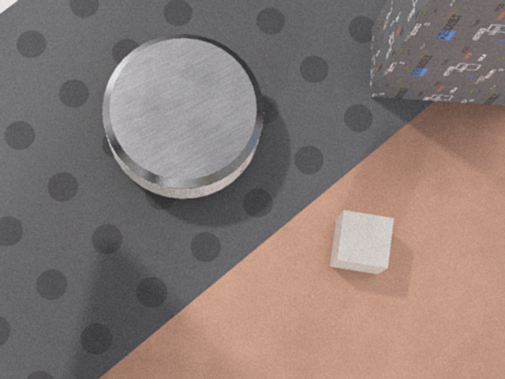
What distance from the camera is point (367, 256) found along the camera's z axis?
48.1 centimetres

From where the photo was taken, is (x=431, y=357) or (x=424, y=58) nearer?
(x=424, y=58)

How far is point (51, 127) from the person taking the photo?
512 mm

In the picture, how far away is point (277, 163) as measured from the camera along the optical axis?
0.52m

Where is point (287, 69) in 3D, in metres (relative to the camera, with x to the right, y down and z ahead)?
(0.020, -0.069, 0.528)

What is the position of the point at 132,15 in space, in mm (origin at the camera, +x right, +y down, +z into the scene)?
(-69, -100, 529)

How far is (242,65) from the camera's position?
19.33 inches

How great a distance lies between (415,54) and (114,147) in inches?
6.32

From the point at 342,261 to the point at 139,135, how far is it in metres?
0.12

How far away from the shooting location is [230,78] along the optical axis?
1.600 feet

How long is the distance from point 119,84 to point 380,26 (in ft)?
0.48

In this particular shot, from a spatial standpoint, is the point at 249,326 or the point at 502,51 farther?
the point at 249,326

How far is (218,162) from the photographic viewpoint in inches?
18.82

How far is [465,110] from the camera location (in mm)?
529

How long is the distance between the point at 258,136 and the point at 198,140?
32 millimetres

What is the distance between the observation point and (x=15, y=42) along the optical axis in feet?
1.71
